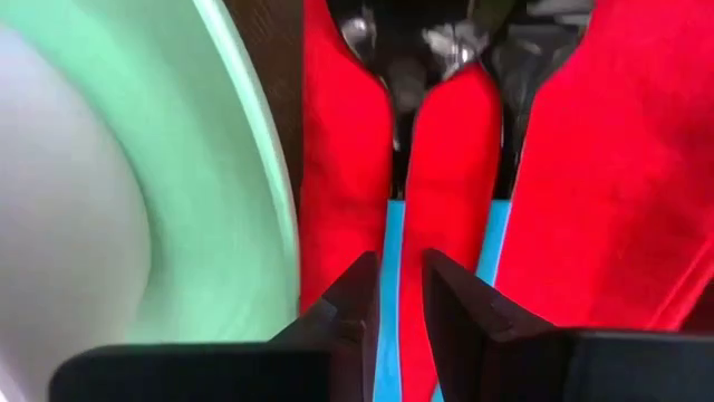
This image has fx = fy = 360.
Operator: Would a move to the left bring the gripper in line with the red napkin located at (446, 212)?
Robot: Nope.
